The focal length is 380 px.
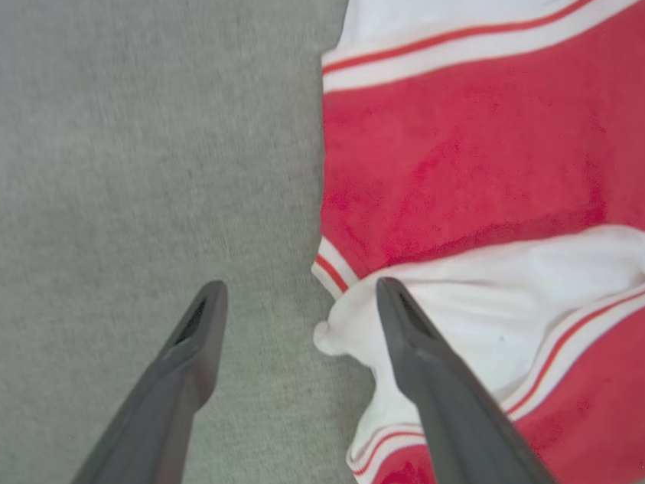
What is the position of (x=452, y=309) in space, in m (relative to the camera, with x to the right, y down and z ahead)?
(0.052, 0.027, 0.154)

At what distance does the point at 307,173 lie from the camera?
174 mm

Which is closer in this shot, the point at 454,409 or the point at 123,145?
the point at 454,409

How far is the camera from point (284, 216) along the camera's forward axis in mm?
175

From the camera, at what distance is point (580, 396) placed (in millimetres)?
165

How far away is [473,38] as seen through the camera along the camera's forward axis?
6.62 inches

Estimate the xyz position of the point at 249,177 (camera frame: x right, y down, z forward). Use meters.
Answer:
(-0.034, -0.031, 0.174)

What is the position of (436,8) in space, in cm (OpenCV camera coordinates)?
(5.1, -10.5, 16.8)

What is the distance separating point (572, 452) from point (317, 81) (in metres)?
0.200

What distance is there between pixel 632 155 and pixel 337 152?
13.0cm

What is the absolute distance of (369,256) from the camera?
164mm

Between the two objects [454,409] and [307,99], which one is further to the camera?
[307,99]

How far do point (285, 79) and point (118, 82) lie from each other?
0.080 m

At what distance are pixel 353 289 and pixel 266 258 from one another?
0.046m

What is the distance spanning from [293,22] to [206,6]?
1.67 inches

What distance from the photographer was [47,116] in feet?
0.577

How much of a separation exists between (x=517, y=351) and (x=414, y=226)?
66 millimetres

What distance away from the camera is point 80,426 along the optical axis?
7.29 inches

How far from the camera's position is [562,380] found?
0.534ft

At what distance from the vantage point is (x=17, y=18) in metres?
0.175

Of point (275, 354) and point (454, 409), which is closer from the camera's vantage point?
point (454, 409)
